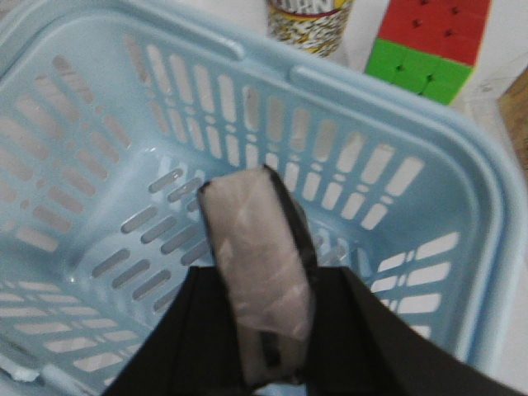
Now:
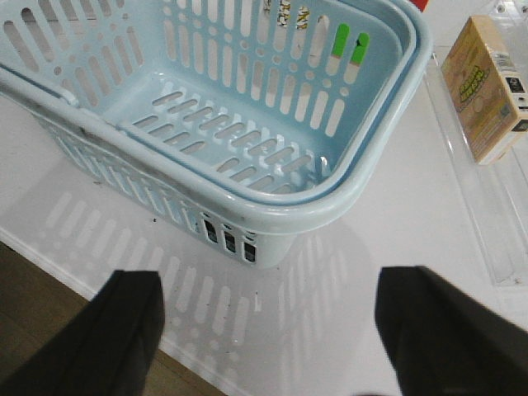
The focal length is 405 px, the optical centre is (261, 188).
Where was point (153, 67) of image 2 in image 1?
[143, 142]
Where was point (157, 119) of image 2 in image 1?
[157, 211]
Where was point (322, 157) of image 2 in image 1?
[358, 249]
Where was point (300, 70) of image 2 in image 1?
[327, 171]
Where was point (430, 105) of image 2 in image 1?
hidden
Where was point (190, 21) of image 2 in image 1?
[182, 105]
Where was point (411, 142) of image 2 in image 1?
hidden
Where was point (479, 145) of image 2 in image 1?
out of view
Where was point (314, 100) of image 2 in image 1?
[346, 197]
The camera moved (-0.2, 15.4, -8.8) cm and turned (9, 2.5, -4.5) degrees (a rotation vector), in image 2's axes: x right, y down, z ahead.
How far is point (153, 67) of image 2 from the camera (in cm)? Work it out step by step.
Match in image 1: (143, 142)
Lens distortion: small
Without the rotation = (143, 142) rotated by (-9, -2.5, 4.5) degrees = (126, 196)
Shift in y = 196 - 67 = 129 px
Pixels from centre = 196 - 188 = 8 px
Depth = (focal length * move down - pixels from centre * move ahead) / shift = (405 * 15.4 - 8 * (-8.8)) / 129 = (6237 - (-70.4)) / 129 = 6307.4 / 129 = 48.9 cm
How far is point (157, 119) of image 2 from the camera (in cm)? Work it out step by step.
Match in image 1: (157, 211)
Lens distortion: small
Without the rotation = (157, 211) rotated by (-9, -2.5, 4.5) degrees = (132, 267)
Shift in y = 267 - 119 = 148 px
Pixels from centre = 267 - 188 = 79 px
Depth = (focal length * move down - pixels from centre * move ahead) / shift = (405 * 15.4 - 79 * (-8.8)) / 148 = (6237 - (-695.2)) / 148 = 6932.2 / 148 = 46.8 cm
